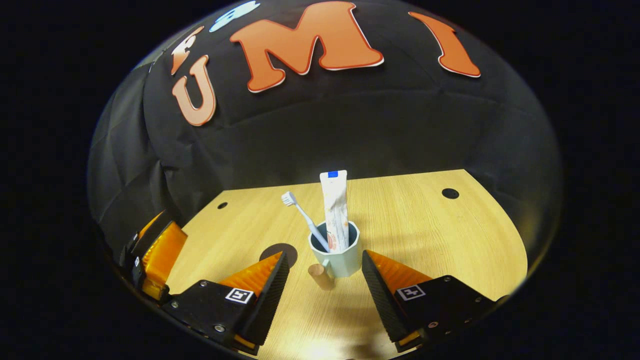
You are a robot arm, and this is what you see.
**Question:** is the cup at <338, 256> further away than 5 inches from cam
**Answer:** Yes

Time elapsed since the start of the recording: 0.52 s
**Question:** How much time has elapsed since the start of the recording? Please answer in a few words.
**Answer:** 0.52 s

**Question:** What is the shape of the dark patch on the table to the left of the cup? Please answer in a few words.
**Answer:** Round

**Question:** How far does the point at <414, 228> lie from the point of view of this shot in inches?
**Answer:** Approximately 11.1 inches

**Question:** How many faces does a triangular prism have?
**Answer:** A triangular prism has five faces.

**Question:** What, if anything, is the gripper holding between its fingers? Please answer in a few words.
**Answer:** Nothing

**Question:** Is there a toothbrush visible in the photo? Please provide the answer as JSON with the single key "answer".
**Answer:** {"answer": "yes"}

